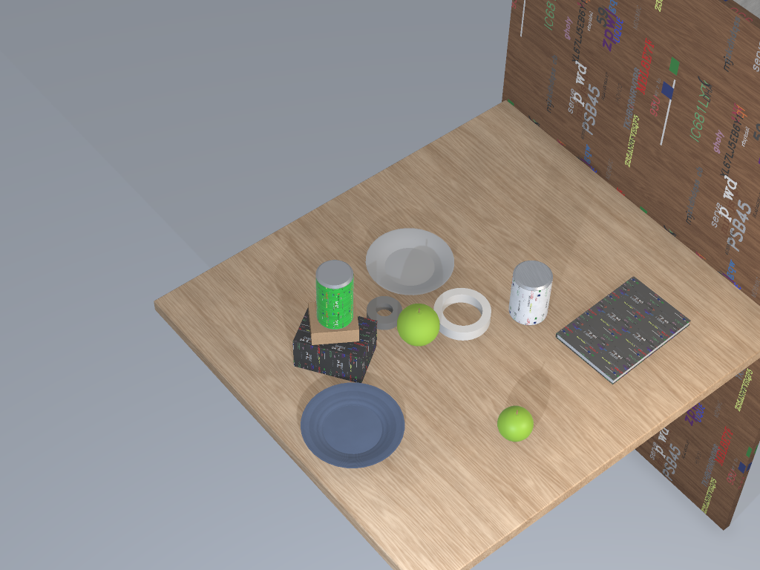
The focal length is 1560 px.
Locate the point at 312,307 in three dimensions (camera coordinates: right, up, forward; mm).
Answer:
(-123, -41, 2816)

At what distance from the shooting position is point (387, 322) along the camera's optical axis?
2.912m

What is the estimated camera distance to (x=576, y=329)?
2.916m

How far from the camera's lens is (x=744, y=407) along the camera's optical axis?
318.1 cm

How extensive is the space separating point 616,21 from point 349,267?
70.0 centimetres

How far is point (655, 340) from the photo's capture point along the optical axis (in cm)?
290.2

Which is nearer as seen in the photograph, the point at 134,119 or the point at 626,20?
the point at 626,20

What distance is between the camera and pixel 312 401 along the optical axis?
9.165ft

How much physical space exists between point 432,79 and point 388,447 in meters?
1.901

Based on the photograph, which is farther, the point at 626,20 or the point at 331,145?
the point at 331,145

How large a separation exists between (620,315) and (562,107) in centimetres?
48.8

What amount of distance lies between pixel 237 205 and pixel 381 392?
1.401m

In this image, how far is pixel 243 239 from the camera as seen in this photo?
402.0 cm

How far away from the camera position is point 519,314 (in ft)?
9.564

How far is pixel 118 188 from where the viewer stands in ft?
13.543

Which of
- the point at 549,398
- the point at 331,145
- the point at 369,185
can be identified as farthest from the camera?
the point at 331,145

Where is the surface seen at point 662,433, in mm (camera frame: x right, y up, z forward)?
(633, -334, 3488)
